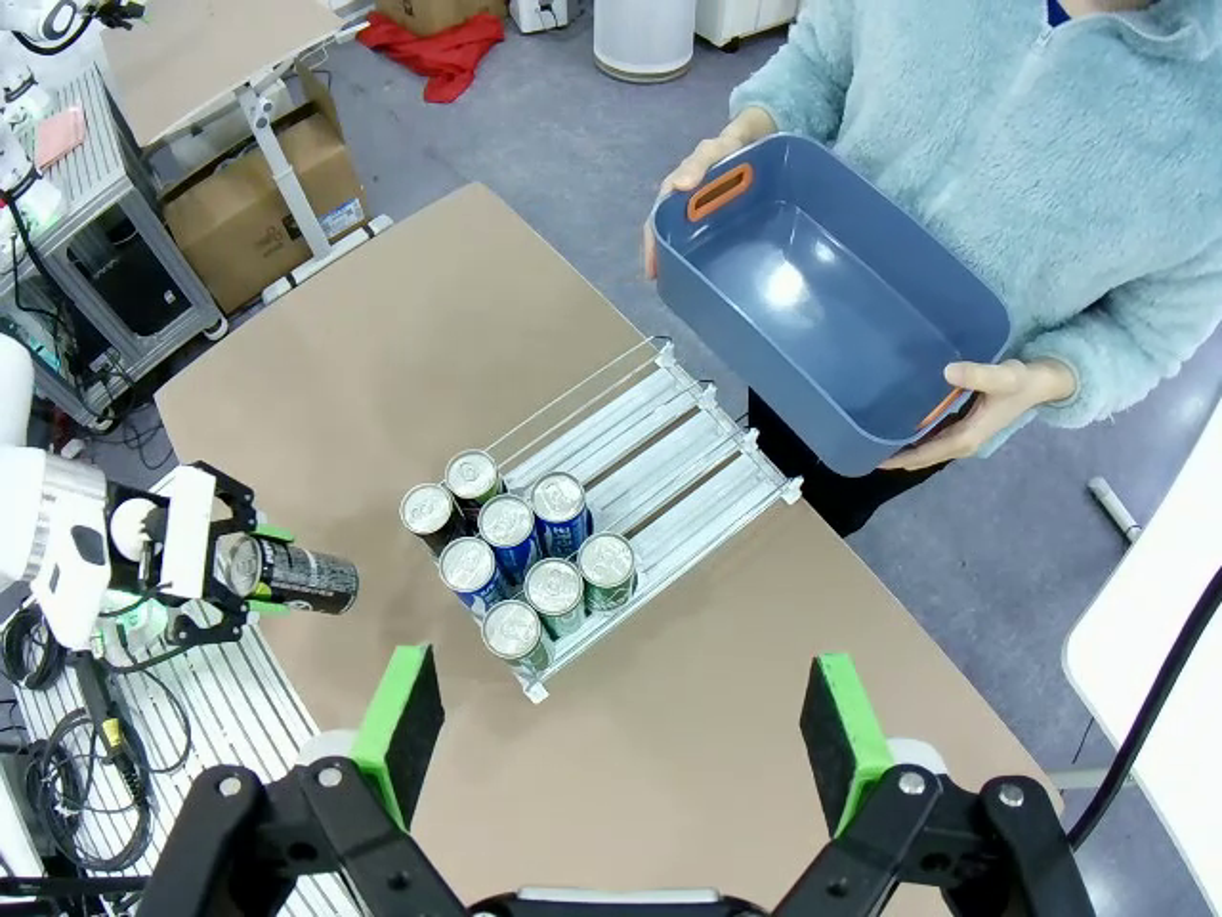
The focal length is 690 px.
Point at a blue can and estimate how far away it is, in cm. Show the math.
Position in the image: (558, 497)
Edges: (539, 520), (587, 508)
Apparent size = √((587 - 539)² + (520 - 508)²) = 49 px
Actual size ≈ 4.5 cm
Depth = focal length · actual size / apparent size = 690 · 4.5 / 49 = 63.4 cm
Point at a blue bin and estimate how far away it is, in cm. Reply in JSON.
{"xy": [812, 285], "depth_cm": 62.9}
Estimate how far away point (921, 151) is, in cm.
52.6
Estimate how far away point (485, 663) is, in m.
0.707
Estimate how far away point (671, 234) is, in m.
0.597
